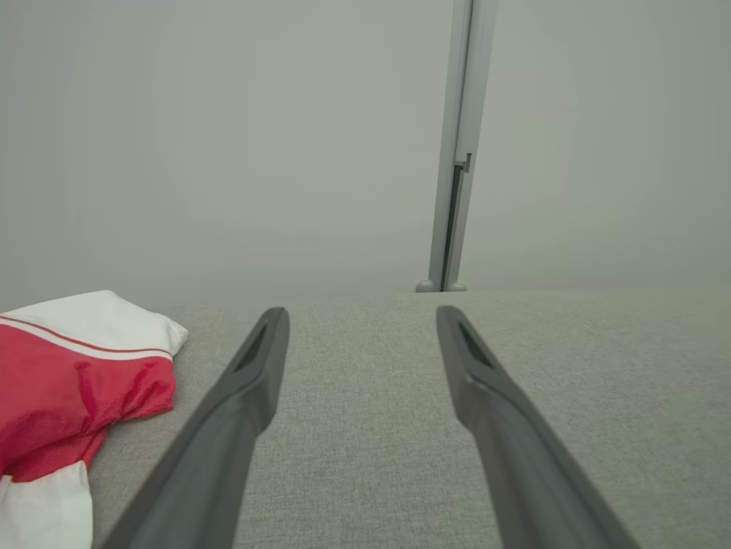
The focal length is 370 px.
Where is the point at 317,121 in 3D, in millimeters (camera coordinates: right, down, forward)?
(-86, -272, 673)

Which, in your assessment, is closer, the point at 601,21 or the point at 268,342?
the point at 268,342

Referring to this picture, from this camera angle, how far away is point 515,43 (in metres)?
0.627

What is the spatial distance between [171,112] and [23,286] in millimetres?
504

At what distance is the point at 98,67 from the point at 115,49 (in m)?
0.042

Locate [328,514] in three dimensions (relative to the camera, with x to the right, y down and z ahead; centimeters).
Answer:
(-2.1, 13.7, 20.5)

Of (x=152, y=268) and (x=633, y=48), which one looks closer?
(x=633, y=48)

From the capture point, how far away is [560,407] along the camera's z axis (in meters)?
0.277

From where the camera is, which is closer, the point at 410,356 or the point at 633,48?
the point at 410,356

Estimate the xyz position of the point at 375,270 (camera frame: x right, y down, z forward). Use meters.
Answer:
(0.021, -0.009, 0.798)

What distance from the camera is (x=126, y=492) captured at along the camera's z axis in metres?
0.216

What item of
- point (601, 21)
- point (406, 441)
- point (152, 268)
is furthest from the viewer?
point (152, 268)

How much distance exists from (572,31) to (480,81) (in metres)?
0.169

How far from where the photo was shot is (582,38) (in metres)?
0.625

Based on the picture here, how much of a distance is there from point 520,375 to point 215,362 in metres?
0.270

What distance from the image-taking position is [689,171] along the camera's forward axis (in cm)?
72.5

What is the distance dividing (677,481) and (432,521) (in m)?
0.163

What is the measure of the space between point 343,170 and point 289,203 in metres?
0.123

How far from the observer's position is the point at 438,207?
0.749 meters

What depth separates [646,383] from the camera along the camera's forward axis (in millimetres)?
303

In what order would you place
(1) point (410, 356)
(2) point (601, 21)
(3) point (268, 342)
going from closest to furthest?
(3) point (268, 342)
(1) point (410, 356)
(2) point (601, 21)

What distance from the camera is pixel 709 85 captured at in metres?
0.660

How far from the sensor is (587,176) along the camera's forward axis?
0.722 meters
